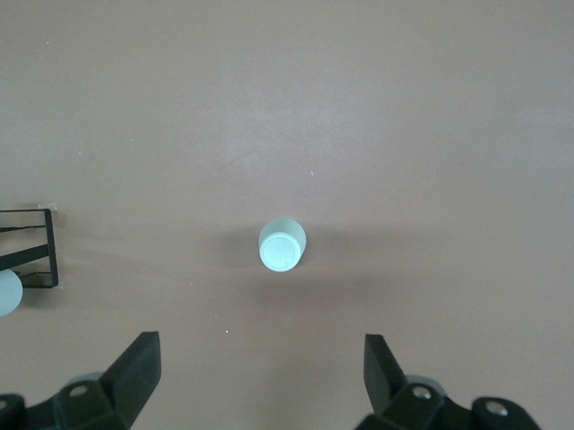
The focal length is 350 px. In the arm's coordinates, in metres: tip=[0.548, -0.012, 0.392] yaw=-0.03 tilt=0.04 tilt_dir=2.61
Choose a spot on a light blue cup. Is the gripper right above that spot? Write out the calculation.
Light blue cup: pixel (282, 236)
Going straight down, the gripper lands at: (286, 238)
Error right in the picture ~ -0.006 m
Error up in the picture ~ 0.003 m
Picture right, in the arm's axes = (cos(yaw), sin(yaw)) = (cos(-0.03), sin(-0.03)) = (1.000, -0.030)
Picture up, in the arm's axes = (-sin(yaw), cos(yaw)) = (0.030, 1.000)
Move = error right * picture right + error up * picture up = -0.006 * (1.000, -0.030) + 0.003 * (0.030, 1.000) = (-0.006, 0.003) m
Goal = tip + move = (0.548, -0.012) + (-0.006, 0.003) = (0.542, -0.009) m
Distance to move = sqrt((-0.006)**2 + 0.003**2) = 0.007 m
Lined up (within 0.02 m)? 0.007 < 0.02, so yes
